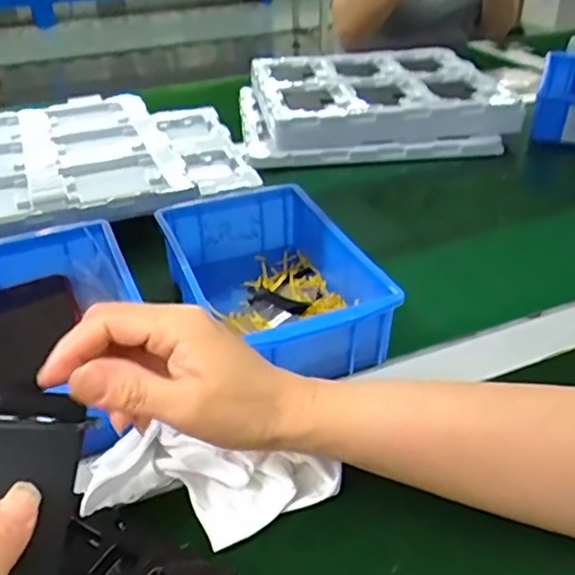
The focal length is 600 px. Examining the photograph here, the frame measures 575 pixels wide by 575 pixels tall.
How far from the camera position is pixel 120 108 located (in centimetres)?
83.5

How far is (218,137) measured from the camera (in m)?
0.83

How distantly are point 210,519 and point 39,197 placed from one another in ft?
1.30

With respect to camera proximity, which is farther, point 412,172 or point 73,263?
point 412,172

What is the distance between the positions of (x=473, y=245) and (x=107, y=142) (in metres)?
0.57

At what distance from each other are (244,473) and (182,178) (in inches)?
15.20

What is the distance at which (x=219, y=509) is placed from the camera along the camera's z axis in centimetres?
33.1

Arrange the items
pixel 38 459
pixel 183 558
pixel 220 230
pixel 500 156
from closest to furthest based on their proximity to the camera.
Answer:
pixel 38 459, pixel 183 558, pixel 220 230, pixel 500 156

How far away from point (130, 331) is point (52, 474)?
7.2 centimetres

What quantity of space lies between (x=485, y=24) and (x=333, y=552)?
1817mm

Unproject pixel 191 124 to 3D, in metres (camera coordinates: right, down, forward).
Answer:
(-0.143, -0.244, 0.894)

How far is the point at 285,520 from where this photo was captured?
1.088 feet

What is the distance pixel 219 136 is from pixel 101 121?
0.16 metres

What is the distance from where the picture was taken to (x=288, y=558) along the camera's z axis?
1.048 feet

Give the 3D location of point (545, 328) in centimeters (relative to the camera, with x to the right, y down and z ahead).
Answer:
(20.5, 3.2, 47.5)

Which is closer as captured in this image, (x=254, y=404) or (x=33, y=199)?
(x=254, y=404)

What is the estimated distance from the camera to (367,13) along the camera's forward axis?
1.41 m

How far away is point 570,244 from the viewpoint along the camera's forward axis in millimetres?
1084

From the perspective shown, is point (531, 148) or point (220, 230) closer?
point (220, 230)

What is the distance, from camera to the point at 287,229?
58.2 cm

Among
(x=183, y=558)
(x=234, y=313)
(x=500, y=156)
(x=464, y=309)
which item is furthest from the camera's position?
(x=464, y=309)

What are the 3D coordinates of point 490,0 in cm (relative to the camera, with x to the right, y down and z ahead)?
(57.5, -81.1, 169.2)

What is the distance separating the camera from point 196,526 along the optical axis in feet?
1.06
